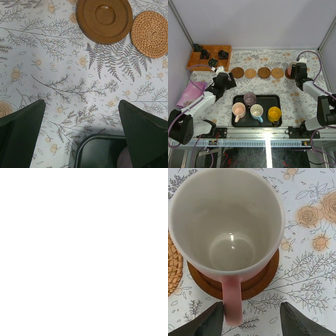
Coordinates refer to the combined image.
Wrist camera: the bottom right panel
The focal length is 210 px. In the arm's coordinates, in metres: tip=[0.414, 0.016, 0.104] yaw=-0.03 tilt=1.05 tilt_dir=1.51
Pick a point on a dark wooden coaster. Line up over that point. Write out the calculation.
Dark wooden coaster: at (264, 282)
Where the gripper would land: (248, 311)
Error right in the picture ≈ 0.017 m
Error up in the picture ≈ 0.034 m
Picture right, in the arm's axes = (cos(yaw), sin(yaw)) = (cos(-0.03), sin(-0.03)) = (1.000, -0.030)
Picture up, in the arm's axes = (-sin(yaw), cos(yaw)) = (0.030, 1.000)
Move = error right × picture right + error up × picture up = 0.017 × (1.000, -0.030) + 0.034 × (0.030, 1.000) = (0.018, 0.033) m
Goal = tip + move = (0.414, 0.016) + (0.018, 0.033) = (0.432, 0.049) m
Length of the move = √(0.018² + 0.033²) = 0.038 m
Lined up to begin with (within 0.02 m)? 0.038 ≥ 0.02, so no
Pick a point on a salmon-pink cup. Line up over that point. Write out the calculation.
Salmon-pink cup: at (226, 227)
Where the gripper would land: (248, 311)
Error right in the picture ≈ -0.026 m
Error up in the picture ≈ 0.085 m
Picture right, in the arm's axes = (cos(yaw), sin(yaw)) = (cos(-0.03), sin(-0.03)) = (1.000, -0.030)
Picture up, in the arm's axes = (-sin(yaw), cos(yaw)) = (0.030, 1.000)
Move = error right × picture right + error up × picture up = -0.026 × (1.000, -0.030) + 0.085 × (0.030, 1.000) = (-0.023, 0.086) m
Goal = tip + move = (0.414, 0.016) + (-0.023, 0.086) = (0.391, 0.102) m
Length of the move = √((-0.023)² + 0.086²) = 0.089 m
Lined up to begin with (within 0.02 m)? 0.089 ≥ 0.02, so no
